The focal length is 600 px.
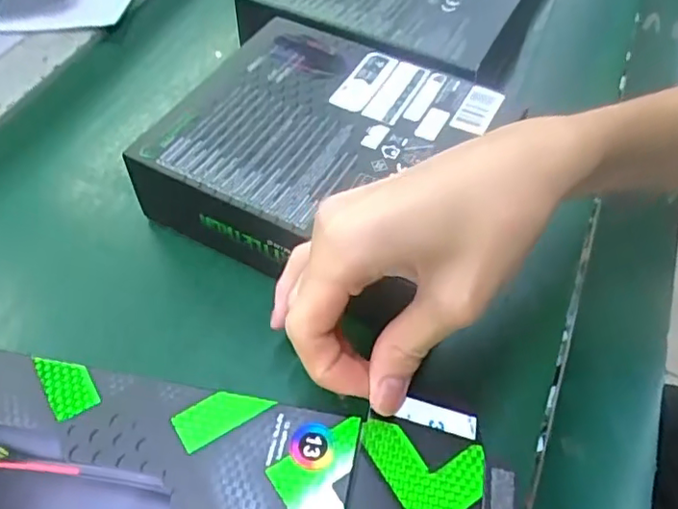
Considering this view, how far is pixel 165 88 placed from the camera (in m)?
0.43

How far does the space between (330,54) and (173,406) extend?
23.4cm

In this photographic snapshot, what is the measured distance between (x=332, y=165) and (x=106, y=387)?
158mm

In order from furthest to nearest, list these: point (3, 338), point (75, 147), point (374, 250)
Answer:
point (75, 147) → point (3, 338) → point (374, 250)

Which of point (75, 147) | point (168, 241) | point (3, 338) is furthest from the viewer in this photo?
point (75, 147)

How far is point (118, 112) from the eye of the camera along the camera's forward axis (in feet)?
1.36

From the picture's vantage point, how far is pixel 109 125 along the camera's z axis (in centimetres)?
40.7

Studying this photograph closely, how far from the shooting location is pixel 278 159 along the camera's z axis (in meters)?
0.32

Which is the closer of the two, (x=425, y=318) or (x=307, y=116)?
(x=425, y=318)

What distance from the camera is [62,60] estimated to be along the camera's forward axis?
0.44 m

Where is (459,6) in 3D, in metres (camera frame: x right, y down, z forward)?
(0.085, -0.175, 0.420)

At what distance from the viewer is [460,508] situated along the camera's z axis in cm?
23.0

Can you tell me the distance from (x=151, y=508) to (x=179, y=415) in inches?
1.40

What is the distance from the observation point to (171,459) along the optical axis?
22.6cm

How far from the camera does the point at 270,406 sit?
24.2 centimetres

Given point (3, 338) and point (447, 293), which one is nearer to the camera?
point (447, 293)

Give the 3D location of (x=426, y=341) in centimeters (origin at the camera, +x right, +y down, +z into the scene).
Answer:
(3.4, 3.4, 23.4)

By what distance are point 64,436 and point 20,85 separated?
0.963 feet

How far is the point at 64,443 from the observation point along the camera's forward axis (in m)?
0.23

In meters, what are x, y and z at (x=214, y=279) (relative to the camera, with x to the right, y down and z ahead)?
(-0.070, 0.014, 0.336)

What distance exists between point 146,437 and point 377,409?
9.1cm

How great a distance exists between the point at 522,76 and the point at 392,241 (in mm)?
316
